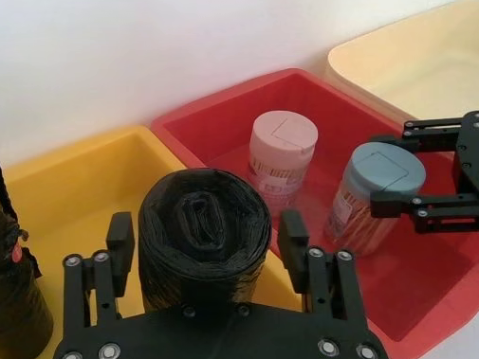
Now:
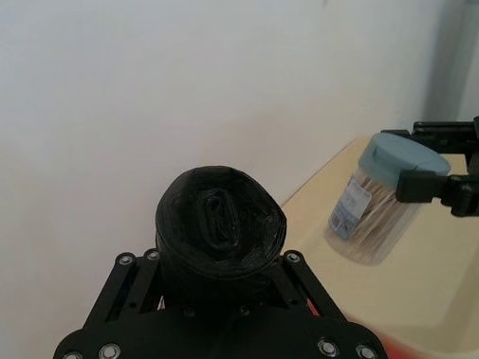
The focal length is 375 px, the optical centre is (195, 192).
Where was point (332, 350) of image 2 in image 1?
on the gripper
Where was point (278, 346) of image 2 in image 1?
on the gripper
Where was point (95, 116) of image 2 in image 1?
out of view
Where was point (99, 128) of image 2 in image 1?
out of view
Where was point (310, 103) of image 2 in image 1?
out of view
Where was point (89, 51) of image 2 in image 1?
out of view
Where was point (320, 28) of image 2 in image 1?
out of view
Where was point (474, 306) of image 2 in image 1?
out of view
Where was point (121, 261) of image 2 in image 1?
on the gripper
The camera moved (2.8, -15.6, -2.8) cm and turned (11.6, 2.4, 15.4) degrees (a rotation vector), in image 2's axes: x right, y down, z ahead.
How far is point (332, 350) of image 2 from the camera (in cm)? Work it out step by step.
In image 1: it moves with the camera, so can't triangulate
Estimated depth ≈ 11.0 cm
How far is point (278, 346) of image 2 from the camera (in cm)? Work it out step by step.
In image 1: it moves with the camera, so can't triangulate
Estimated depth ≈ 11.4 cm
